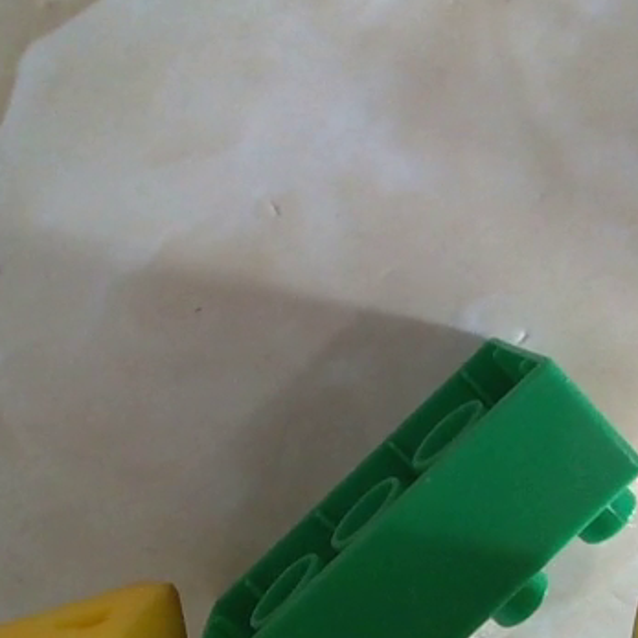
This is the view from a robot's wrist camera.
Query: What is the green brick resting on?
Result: The green brick is resting on a pale, wrinkled, paper-like surface.
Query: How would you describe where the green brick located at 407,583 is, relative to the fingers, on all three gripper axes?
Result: Left: 0.0 centimetres, up: 1.0 centimetres, back: 0.3 centimetres
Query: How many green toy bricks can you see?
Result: I can see one green toy brick.
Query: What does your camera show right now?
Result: I see a green toy brick lying on its side on a pale, wrinkled surface, with part of a yellow object at the bottom edge.
